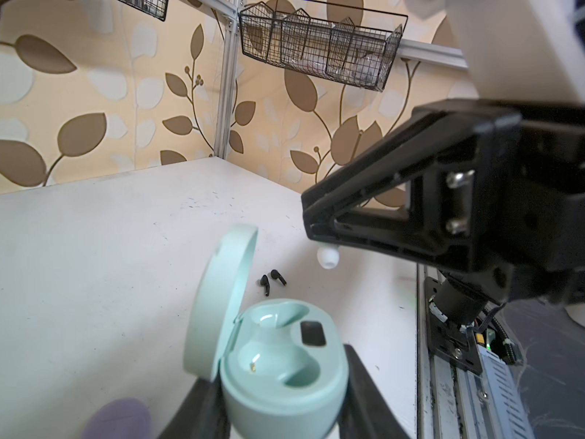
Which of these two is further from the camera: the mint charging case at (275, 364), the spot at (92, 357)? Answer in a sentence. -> Checking the mint charging case at (275, 364) against the spot at (92, 357), the farther from the camera turns out to be the spot at (92, 357).
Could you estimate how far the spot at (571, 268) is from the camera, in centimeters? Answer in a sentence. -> In this image, the depth of the spot at (571, 268) is roughly 8.6 centimeters.
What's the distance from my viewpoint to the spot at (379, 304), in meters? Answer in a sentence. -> The distance between the lens and the spot at (379, 304) is 0.426 meters.
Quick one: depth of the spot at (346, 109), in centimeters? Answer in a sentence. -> The spot at (346, 109) is at a depth of 70.9 centimeters.
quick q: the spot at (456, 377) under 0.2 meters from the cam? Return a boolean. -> False
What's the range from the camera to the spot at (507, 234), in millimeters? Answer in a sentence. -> The camera sees the spot at (507, 234) at a depth of 102 millimeters.
